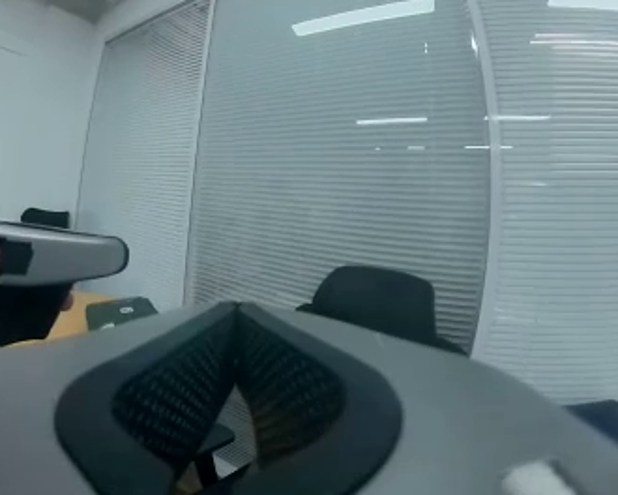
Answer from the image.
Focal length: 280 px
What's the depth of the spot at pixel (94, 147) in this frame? 1347 mm
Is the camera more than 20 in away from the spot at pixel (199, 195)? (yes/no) yes
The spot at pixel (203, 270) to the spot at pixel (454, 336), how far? 872 mm
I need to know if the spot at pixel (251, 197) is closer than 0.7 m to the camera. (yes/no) no
